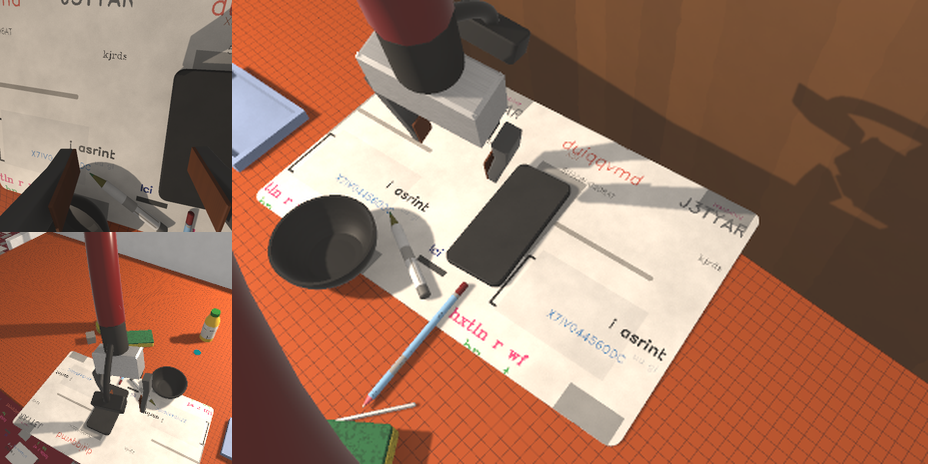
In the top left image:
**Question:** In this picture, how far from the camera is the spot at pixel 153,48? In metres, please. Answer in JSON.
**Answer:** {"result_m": 0.162}

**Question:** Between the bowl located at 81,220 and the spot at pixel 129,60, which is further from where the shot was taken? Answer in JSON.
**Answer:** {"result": "bowl located at 81,220"}

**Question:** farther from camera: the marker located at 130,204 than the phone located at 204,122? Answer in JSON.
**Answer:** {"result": true}

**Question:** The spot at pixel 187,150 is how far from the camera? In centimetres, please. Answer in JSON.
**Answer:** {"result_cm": 16.8}

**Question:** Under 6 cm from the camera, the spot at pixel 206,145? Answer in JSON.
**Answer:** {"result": false}

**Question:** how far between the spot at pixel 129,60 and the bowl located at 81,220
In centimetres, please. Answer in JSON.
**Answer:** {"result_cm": 22.1}

